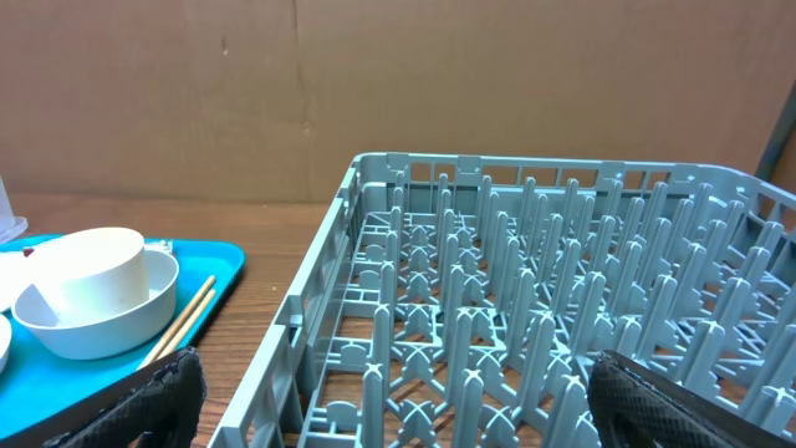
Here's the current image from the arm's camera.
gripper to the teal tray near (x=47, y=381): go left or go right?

left

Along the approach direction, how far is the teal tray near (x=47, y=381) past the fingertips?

0.159 m

